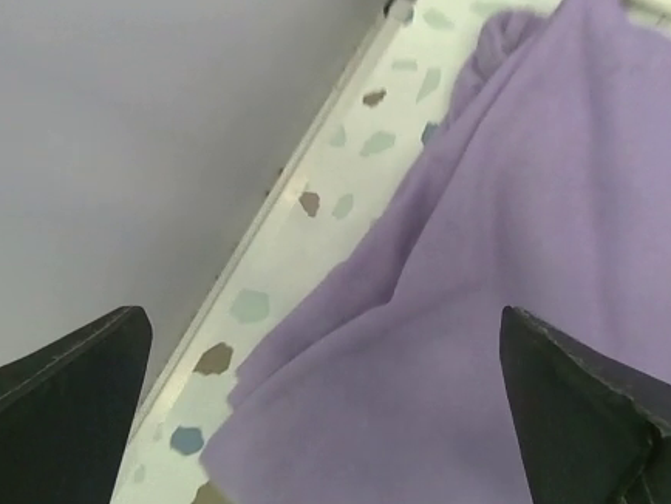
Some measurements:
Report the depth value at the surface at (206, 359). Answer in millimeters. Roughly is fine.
About 259 millimeters.
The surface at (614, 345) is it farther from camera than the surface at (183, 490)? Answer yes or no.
No.
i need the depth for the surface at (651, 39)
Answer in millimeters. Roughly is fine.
About 215 millimeters.
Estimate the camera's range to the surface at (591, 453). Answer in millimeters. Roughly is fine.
About 94 millimeters.
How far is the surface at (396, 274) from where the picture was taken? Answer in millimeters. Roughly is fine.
About 234 millimeters.
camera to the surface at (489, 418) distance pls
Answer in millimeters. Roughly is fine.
About 217 millimeters.
